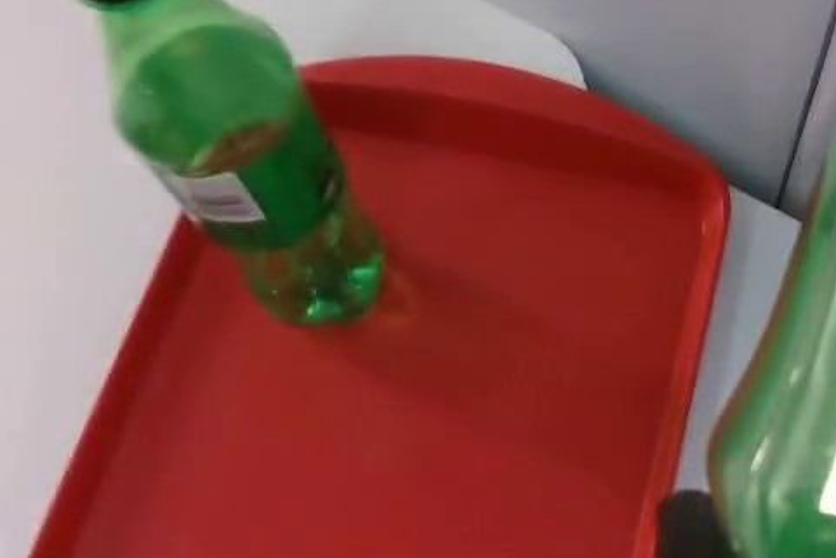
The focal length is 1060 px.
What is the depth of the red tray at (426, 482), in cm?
49.1
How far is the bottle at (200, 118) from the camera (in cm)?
35.9
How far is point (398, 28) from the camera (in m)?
0.573
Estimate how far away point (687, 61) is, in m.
0.497
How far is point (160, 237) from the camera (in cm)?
53.2
